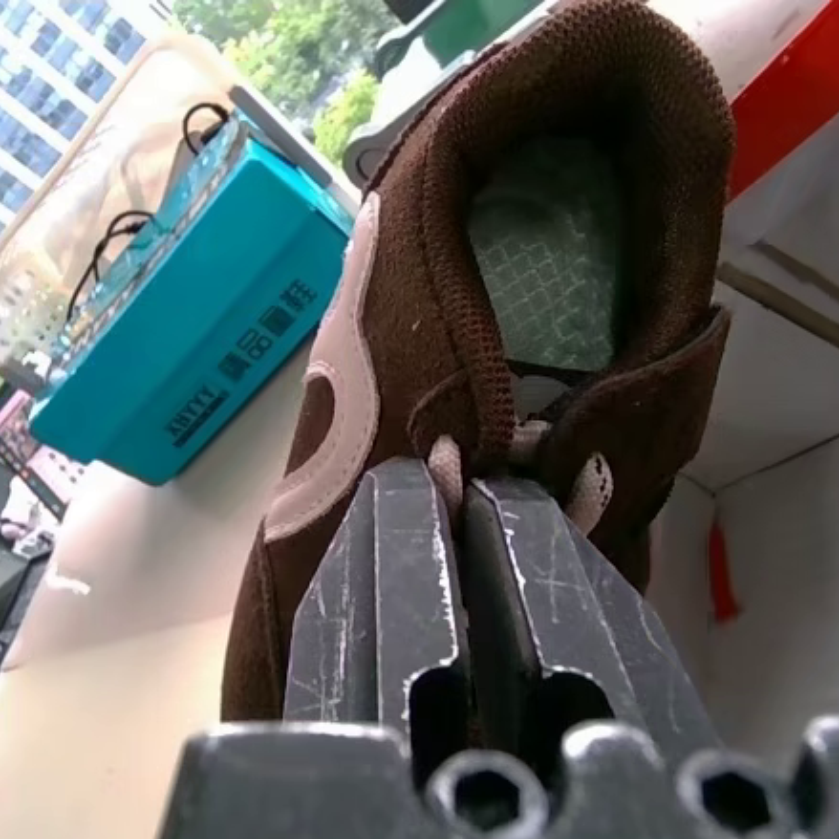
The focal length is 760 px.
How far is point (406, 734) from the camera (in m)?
0.057
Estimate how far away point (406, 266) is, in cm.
10.6
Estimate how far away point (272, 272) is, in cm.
49.8
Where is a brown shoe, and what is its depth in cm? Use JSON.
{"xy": [530, 257], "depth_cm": 11.3}
